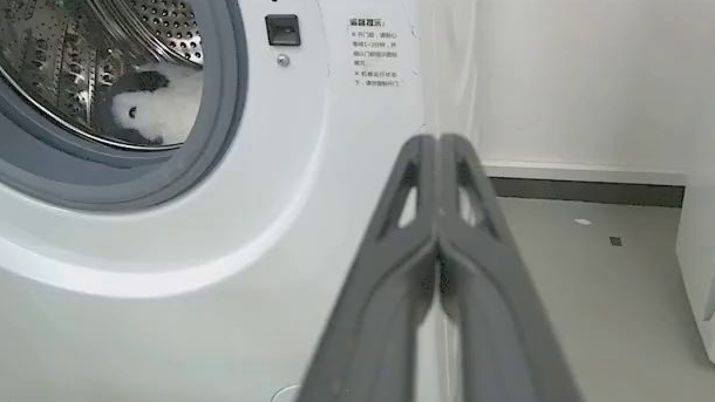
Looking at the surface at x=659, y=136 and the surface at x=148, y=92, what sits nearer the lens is the surface at x=148, y=92.
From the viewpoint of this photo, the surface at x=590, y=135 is 91.6cm away.
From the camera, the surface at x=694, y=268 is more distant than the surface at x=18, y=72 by 9.5cm.
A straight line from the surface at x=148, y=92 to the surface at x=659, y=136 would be 75.0cm long.
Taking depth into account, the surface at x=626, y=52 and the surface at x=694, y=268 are 33.1cm apart.
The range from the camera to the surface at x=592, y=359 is 73.6cm.
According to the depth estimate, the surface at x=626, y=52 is 81.8cm from the camera.
